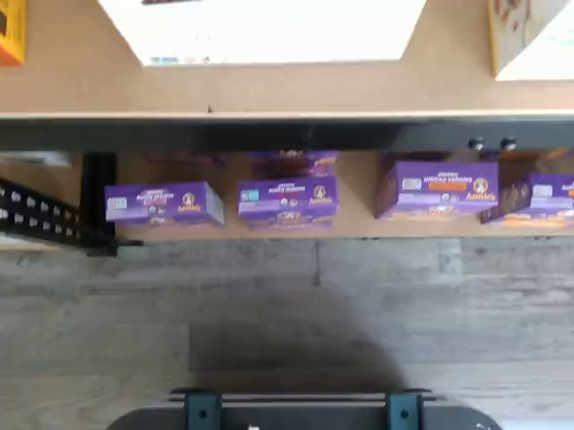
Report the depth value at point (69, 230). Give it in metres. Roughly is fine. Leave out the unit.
0.82

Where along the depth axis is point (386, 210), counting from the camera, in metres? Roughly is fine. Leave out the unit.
0.86

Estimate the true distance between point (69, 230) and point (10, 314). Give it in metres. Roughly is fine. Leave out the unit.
0.34

